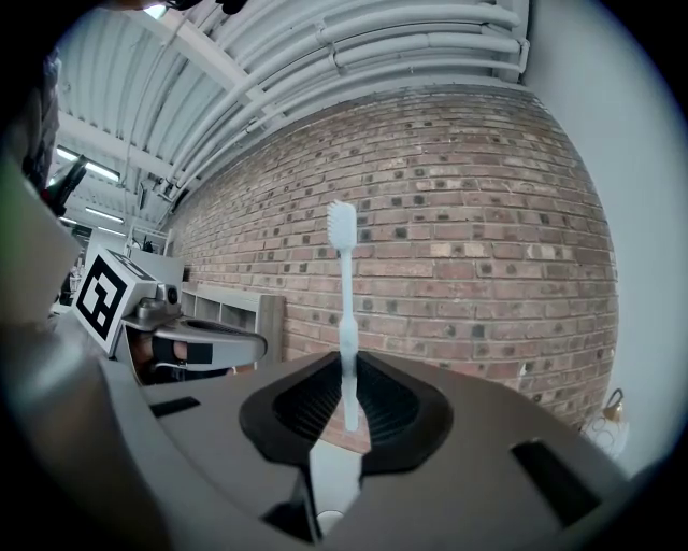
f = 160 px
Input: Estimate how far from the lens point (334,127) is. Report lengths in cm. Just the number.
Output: 73.2
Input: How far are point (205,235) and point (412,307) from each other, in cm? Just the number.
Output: 159.8
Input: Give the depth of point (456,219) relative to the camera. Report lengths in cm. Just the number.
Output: 45.0
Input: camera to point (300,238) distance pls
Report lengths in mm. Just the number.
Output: 666
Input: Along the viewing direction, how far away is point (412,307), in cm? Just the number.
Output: 46.4
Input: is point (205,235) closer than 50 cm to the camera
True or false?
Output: False
